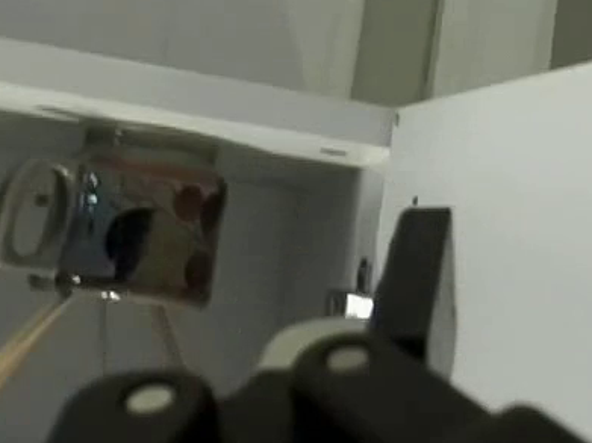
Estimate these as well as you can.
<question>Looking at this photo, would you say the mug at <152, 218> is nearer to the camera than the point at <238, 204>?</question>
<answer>Yes</answer>
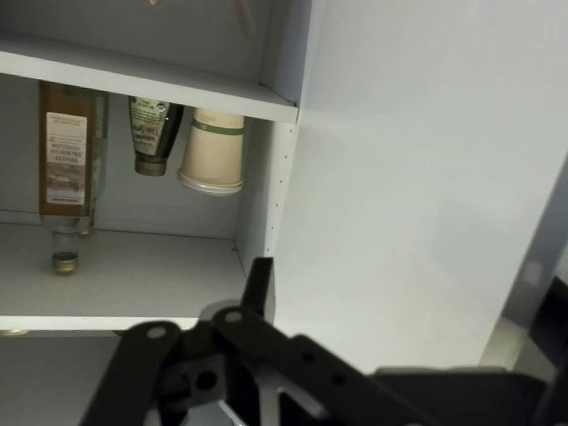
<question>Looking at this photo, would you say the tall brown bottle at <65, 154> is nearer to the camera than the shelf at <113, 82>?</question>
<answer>No</answer>
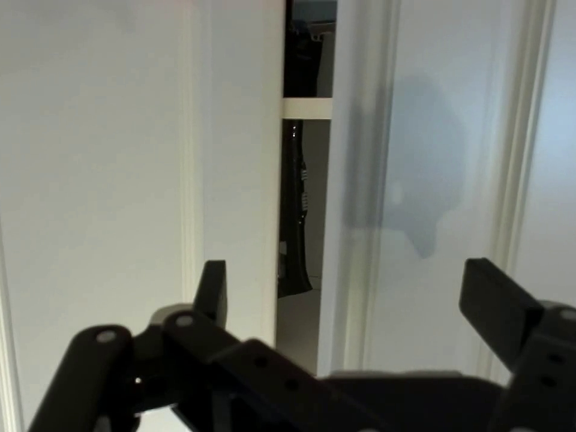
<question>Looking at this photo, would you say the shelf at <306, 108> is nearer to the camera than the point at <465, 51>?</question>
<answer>No</answer>
